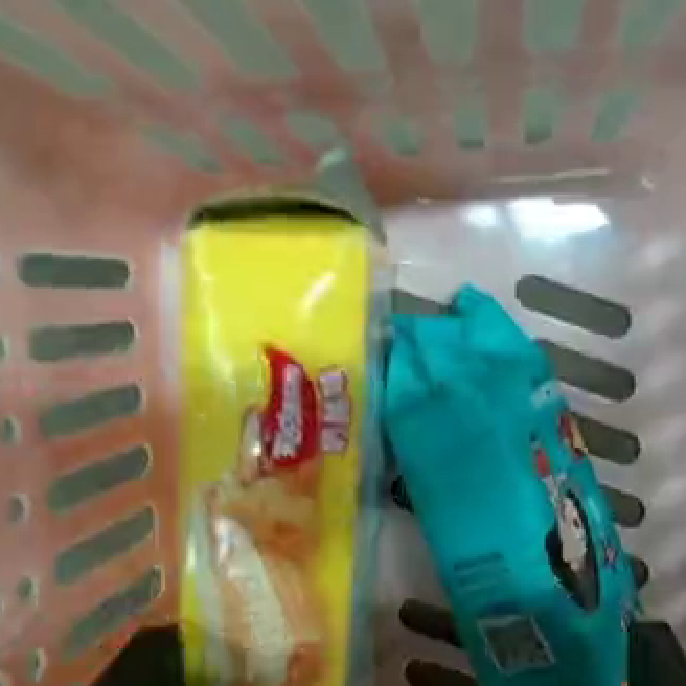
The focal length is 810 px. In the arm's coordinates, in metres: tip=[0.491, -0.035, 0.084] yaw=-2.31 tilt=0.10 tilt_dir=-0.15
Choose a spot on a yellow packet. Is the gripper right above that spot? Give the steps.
Yellow packet: pixel (279, 536)
Going straight down, the gripper lands at: (430, 572)
Error right in the picture ≈ -0.022 m
Error up in the picture ≈ 0.024 m
Picture right, in the arm's axes = (cos(yaw), sin(yaw)) = (cos(-2.31), sin(-2.31)) = (-0.674, -0.739)
Picture up, in the arm's axes = (-sin(yaw), cos(yaw)) = (0.739, -0.674)
Move = error right * picture right + error up * picture up = -0.022 * (-0.674, -0.739) + 0.024 * (0.739, -0.674) = (0.033, 0.000) m
Target = tip + move = (0.491, -0.035) + (0.033, 0.000) = (0.524, -0.035) m
Length of the move = sqrt(0.033^2 + 0.000^2) = 0.033 m
Lined up (within 0.02 m)? 0.033 >= 0.02, so no
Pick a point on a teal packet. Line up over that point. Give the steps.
Teal packet: pixel (515, 536)
Going straight down, the gripper lands at: (430, 572)
Error right in the picture ≈ 0.020 m
Error up in the picture ≈ 0.011 m
Picture right, in the arm's axes = (cos(yaw), sin(yaw)) = (cos(-2.31), sin(-2.31)) = (-0.674, -0.739)
Picture up, in the arm's axes = (-sin(yaw), cos(yaw)) = (0.739, -0.674)
Move = error right * picture right + error up * picture up = 0.020 * (-0.674, -0.739) + 0.011 * (0.739, -0.674) = (-0.005, -0.022) m
Target = tip + move = (0.491, -0.035) + (-0.005, -0.022) = (0.486, -0.057) m
Length of the move = sqrt((-0.005)^2 + (-0.022)^2) = 0.023 m
Lined up before the move (within 0.02 m)? 0.023 >= 0.02, so no
